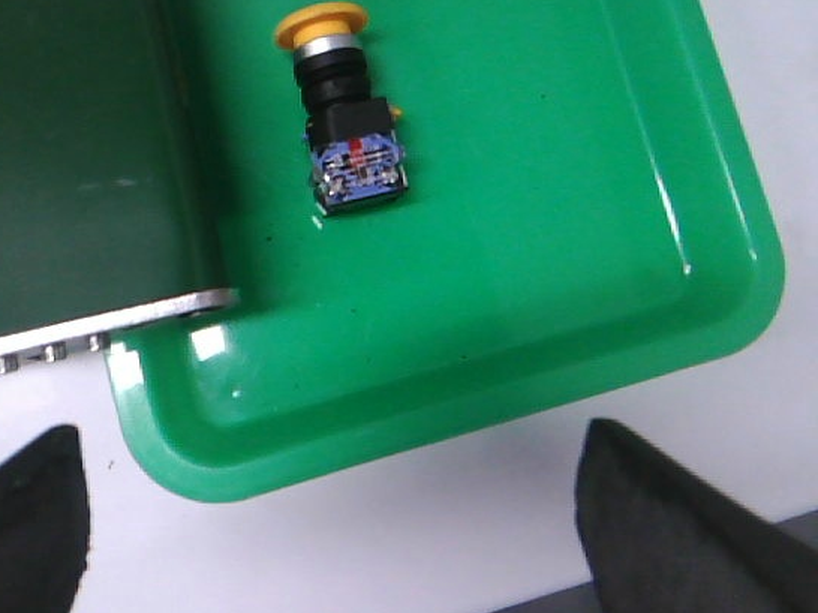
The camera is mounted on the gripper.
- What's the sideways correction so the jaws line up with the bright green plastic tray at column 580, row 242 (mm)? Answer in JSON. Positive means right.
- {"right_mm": 102}
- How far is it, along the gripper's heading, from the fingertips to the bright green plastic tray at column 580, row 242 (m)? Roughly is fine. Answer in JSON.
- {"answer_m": 0.21}
